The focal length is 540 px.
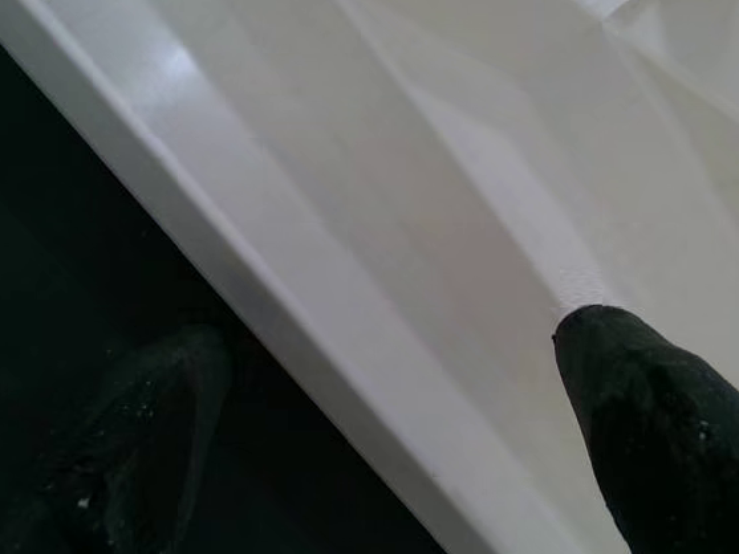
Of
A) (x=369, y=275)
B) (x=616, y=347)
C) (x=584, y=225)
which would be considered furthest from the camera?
(x=584, y=225)

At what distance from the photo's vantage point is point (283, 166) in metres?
0.152

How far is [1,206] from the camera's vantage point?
11.5 centimetres

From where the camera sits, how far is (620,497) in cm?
7.7

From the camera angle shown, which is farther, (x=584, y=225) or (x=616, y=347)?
(x=584, y=225)

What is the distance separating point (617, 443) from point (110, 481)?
66 mm

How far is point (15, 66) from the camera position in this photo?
125mm

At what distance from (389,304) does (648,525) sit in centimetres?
9.8

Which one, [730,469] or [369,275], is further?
[369,275]

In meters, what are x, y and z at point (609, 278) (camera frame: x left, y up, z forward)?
(-0.097, -0.001, 0.221)

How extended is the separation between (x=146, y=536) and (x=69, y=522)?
0.014 m

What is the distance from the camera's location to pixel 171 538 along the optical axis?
7.5cm

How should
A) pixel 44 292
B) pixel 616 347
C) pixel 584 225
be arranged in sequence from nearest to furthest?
pixel 616 347
pixel 44 292
pixel 584 225

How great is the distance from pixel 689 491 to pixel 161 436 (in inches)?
2.53

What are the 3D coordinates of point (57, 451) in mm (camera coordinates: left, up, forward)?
(36, -20, 60)

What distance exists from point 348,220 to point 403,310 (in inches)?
1.25

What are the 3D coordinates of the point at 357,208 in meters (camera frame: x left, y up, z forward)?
(0.004, 0.021, 0.164)

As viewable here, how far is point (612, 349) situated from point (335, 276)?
0.085m

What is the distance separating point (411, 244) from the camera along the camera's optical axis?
17.2 cm

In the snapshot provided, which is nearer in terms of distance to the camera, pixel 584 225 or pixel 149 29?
pixel 149 29

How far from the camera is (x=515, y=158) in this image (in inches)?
8.09

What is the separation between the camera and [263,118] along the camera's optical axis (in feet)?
0.500

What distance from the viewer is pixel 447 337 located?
168mm
